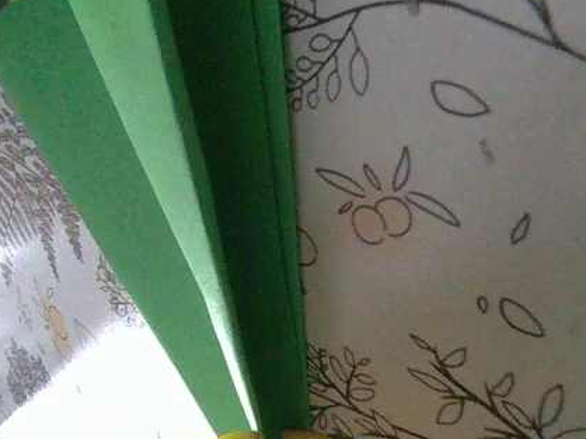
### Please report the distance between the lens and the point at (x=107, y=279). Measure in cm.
12.4 cm

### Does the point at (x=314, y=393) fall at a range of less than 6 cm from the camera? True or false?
false

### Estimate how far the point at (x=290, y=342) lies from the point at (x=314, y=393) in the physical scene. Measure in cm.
0.9 cm

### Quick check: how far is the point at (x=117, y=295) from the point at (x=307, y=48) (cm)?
7.8 cm

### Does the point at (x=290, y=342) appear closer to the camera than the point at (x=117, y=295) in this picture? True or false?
true

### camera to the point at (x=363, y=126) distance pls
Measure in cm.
6.6 cm

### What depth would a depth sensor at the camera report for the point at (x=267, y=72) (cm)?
7.2 cm

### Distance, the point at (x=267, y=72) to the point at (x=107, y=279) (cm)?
7.3 cm

